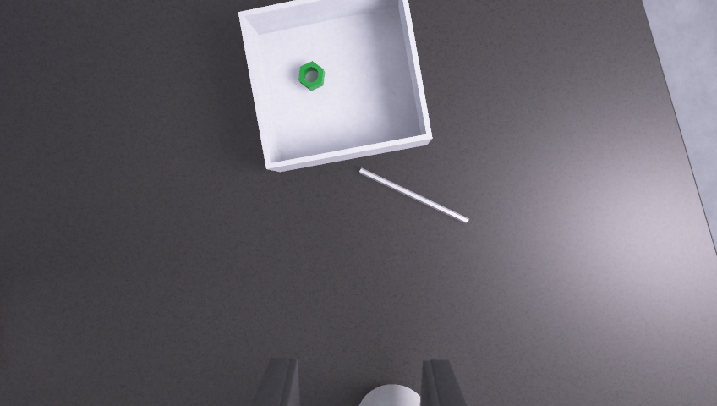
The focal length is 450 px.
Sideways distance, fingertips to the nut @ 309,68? left: 1.4 inches
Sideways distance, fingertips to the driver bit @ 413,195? right: 1.4 inches
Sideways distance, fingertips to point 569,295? right: 5.6 inches
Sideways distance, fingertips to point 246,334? left: 3.2 inches
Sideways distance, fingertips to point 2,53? left: 10.4 inches
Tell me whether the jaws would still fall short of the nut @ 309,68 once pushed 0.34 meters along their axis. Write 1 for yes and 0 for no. 0
